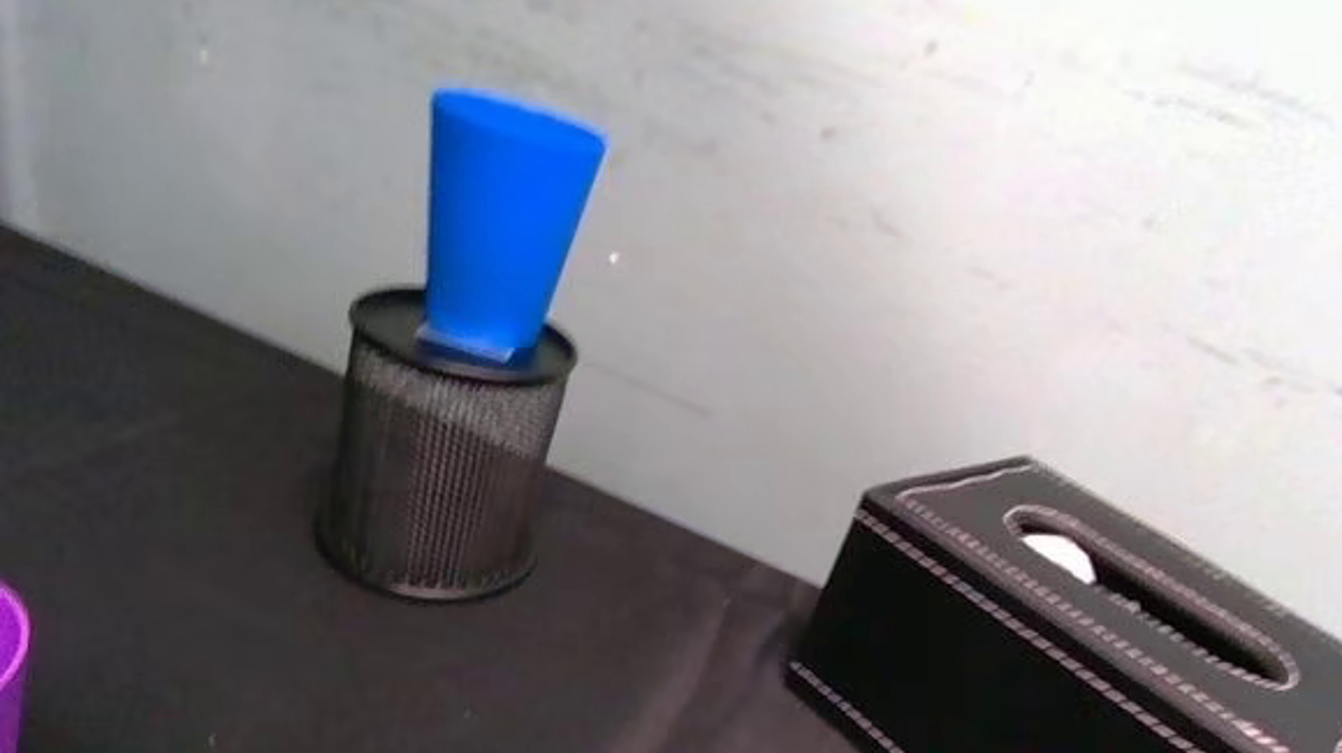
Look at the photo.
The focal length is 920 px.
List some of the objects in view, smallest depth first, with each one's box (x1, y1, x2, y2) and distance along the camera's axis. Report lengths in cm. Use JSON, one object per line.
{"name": "blue plastic cup", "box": [424, 90, 605, 361], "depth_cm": 31.0}
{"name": "black mesh pen holder", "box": [315, 290, 577, 600], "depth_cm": 32.9}

